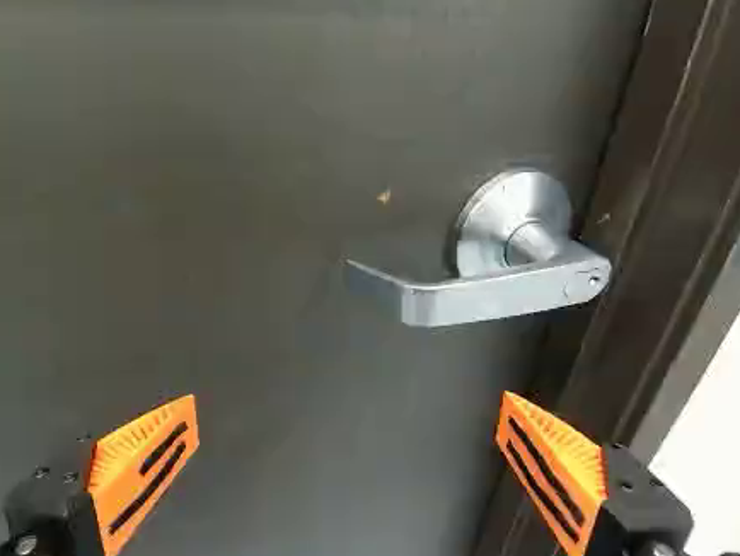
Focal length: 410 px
> Depth estimate for the silver handle @ column 514, row 290, please. (Unit: meters)
I'd estimate 0.214 m.
> For this image, determine the depth of the surface at column 185, row 227. (Unit: meters)
It's roughly 0.204 m from the lens.
> What's the depth to the surface at column 220, row 263, in meters?
About 0.219 m from the camera.
